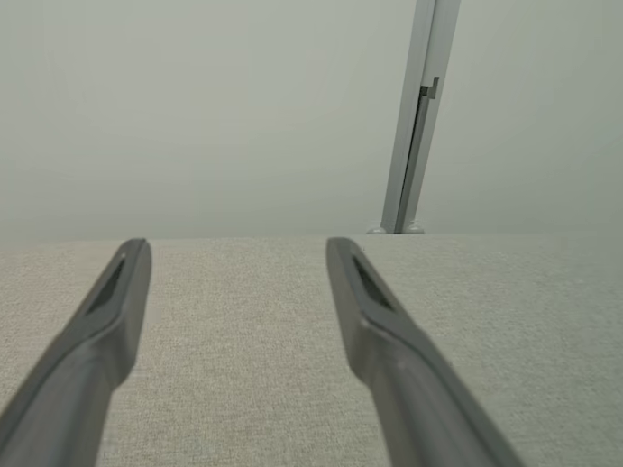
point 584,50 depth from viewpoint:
69.3 centimetres.
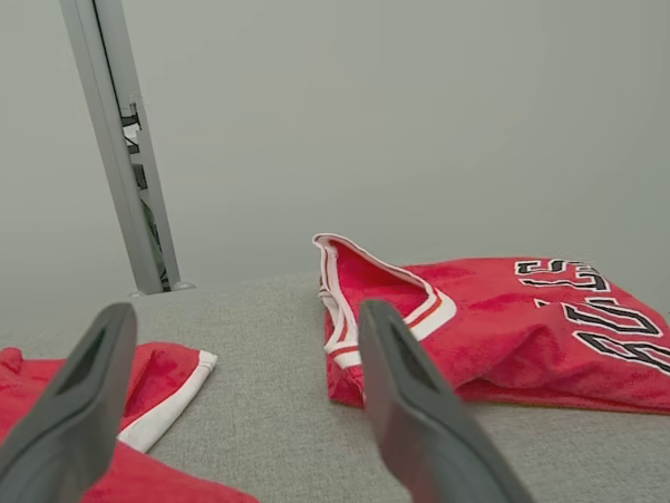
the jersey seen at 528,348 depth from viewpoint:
30.2 centimetres.
